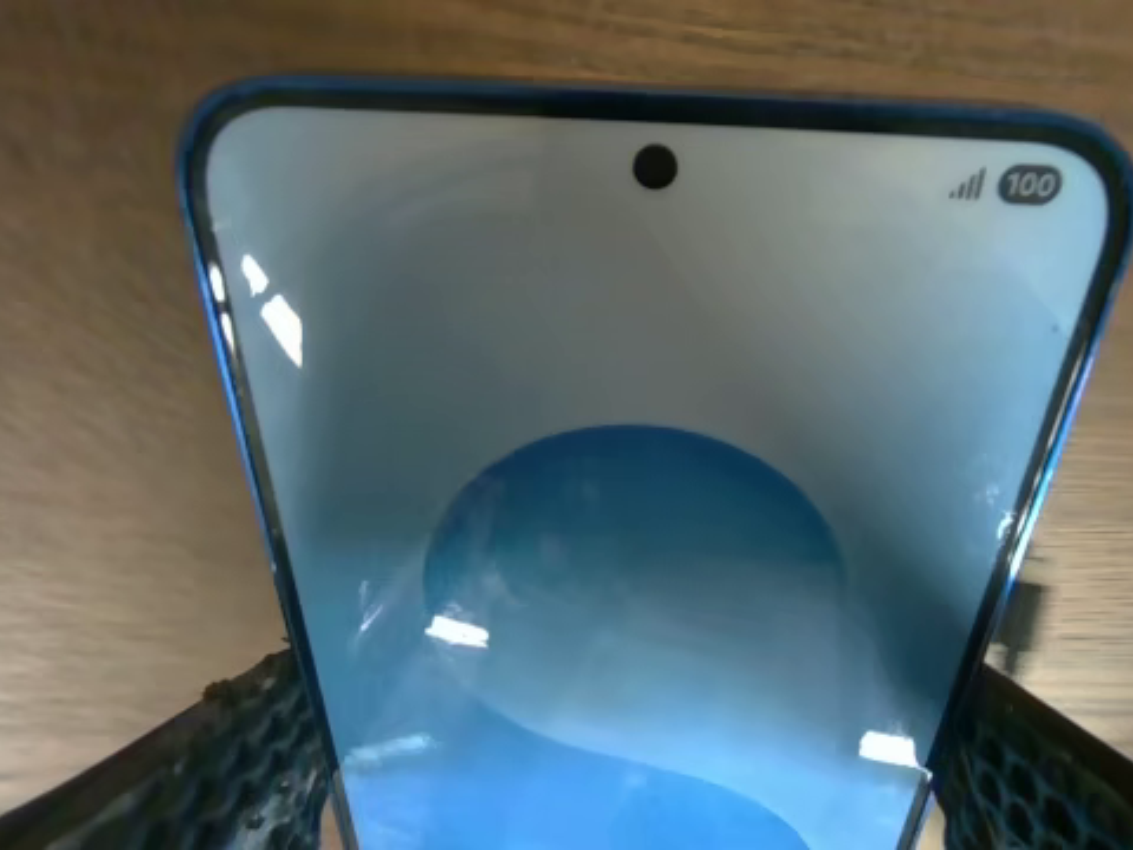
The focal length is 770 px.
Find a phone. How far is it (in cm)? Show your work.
Location: (655, 338)
Edges: (246, 460), (1043, 485)
Size in pixels = sqrt((1043 - 246)^2 + (485 - 460)^2) = 797 px
True size: about 7.5 cm
Depth = focal length * true size / size in pixels = 770 * 7.5 / 797 = 7.2 cm
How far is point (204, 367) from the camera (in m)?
0.152
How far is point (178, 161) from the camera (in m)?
0.140
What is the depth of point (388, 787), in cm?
9.0
